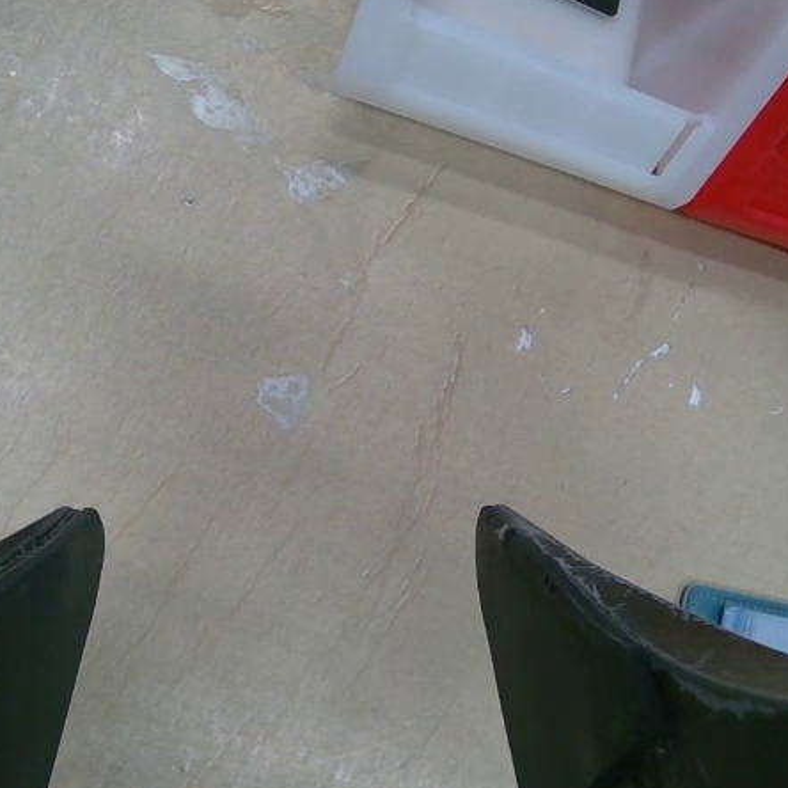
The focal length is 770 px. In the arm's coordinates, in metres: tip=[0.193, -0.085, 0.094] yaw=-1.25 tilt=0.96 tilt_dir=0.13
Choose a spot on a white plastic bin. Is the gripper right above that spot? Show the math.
White plastic bin: pixel (620, 96)
Where the gripper would land: (225, 506)
Offset right in the picture ~ 0.103 m
Offset up in the picture ~ 0.117 m
Picture right, in the arm's axes = (cos(yaw), sin(yaw)) = (cos(-1.25), sin(-1.25)) = (0.315, -0.949)
Picture up, in the arm's axes = (-sin(yaw), cos(yaw)) = (0.949, 0.315)
Move = offset right * picture right + offset up * picture up = 0.103 * (0.315, -0.949) + 0.117 * (0.949, 0.315) = (0.143, -0.061) m
Goal = tip + move = (0.193, -0.085) + (0.143, -0.061) = (0.336, -0.146) m
Distance to move = sqrt(0.143**2 + (-0.061)**2) = 0.155 m
Lined up (within 0.02 m)? 0.155 >= 0.02, so no
